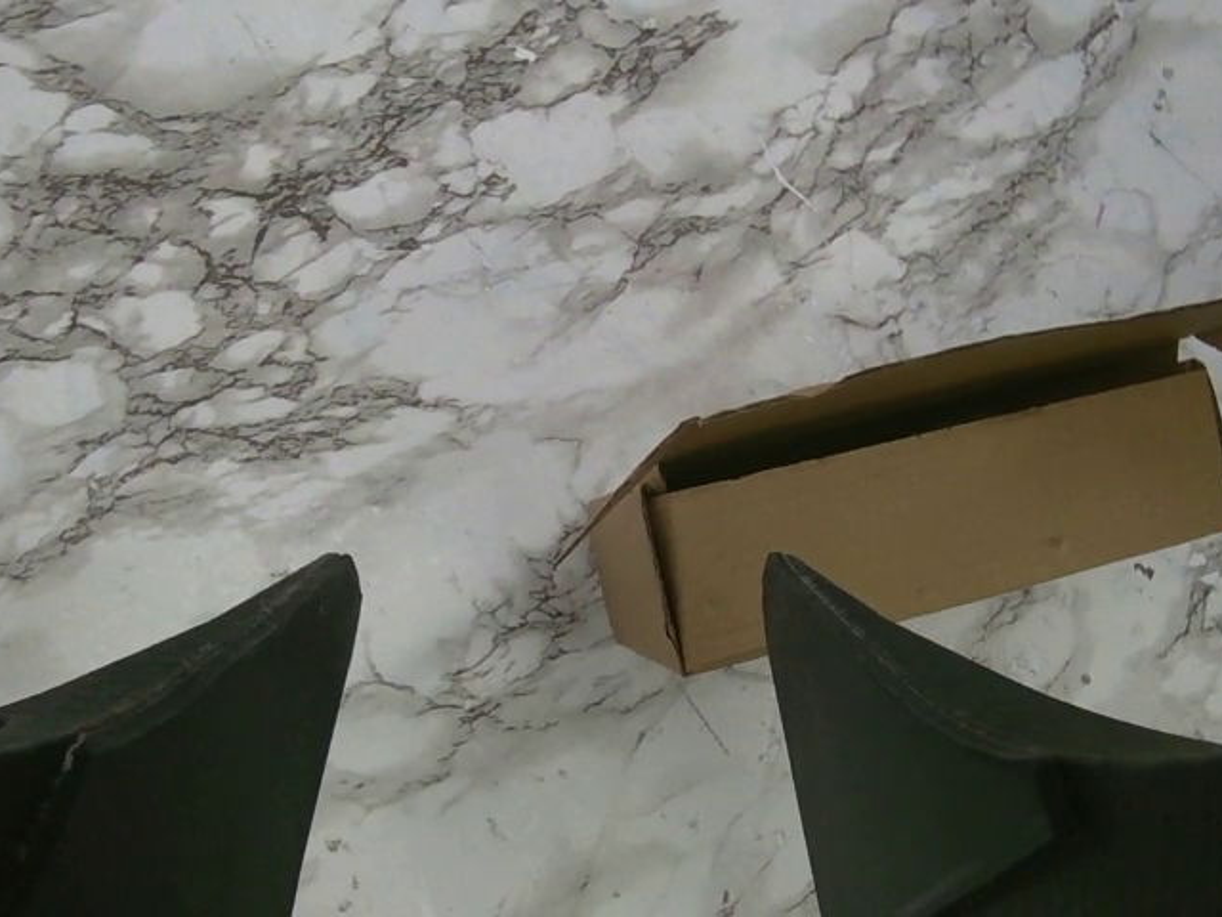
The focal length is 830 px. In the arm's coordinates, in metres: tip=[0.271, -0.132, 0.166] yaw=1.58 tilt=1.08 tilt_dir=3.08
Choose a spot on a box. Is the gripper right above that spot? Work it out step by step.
Box: pixel (1003, 463)
Spot straight below the gripper: (516, 604)
Error right in the image ≈ 0.131 m
Error up in the image ≈ 0.036 m
Image right, in the arm's axes = (cos(yaw), sin(yaw)) = (cos(1.58), sin(1.58)) = (-0.009, 1.000)
Image up, in the arm's axes = (-sin(yaw), cos(yaw)) = (-1.000, -0.009)
Move = error right × image right + error up × image up = 0.131 × (-0.009, 1.000) + 0.036 × (-1.000, -0.009) = (-0.037, 0.131) m
Target = tip + move = (0.271, -0.132) + (-0.037, 0.131) = (0.234, -0.001) m
Length of the move = √((-0.037)² + 0.131²) = 0.136 m
Lined up (within 0.02 m)? 0.136 ≥ 0.02, so no
